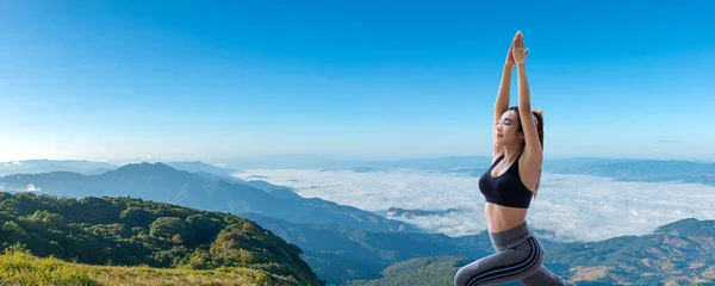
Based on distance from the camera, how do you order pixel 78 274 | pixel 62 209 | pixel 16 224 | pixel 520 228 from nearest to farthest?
pixel 520 228 < pixel 78 274 < pixel 16 224 < pixel 62 209

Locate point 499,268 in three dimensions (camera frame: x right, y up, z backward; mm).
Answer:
(1584, -1399, -4188)

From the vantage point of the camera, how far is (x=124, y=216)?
155 ft

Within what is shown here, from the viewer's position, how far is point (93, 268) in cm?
1059

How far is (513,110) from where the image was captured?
14.0 ft

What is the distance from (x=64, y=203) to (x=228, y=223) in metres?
19.6

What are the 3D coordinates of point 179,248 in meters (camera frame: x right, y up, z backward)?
(-16.92, -10.02, -35.75)

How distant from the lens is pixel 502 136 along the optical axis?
13.8 ft

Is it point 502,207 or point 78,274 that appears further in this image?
point 78,274

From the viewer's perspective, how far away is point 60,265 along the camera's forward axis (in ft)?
29.0

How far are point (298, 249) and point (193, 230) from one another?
61.1 ft

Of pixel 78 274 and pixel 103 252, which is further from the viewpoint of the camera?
pixel 103 252

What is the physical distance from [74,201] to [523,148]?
57313 millimetres

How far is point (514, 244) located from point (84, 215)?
2131 inches

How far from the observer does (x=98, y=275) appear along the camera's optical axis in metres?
9.31

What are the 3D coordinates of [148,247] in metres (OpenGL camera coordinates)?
(-18.77, -9.36, -33.78)

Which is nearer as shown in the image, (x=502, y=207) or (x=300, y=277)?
(x=502, y=207)

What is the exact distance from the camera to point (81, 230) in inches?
1271

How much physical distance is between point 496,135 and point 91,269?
1082 cm

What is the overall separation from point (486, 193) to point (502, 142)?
2.02ft

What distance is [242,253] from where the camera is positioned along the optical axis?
3553 cm

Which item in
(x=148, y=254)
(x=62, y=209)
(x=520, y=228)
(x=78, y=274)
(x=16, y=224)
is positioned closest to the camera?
(x=520, y=228)

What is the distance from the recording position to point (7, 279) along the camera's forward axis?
616cm
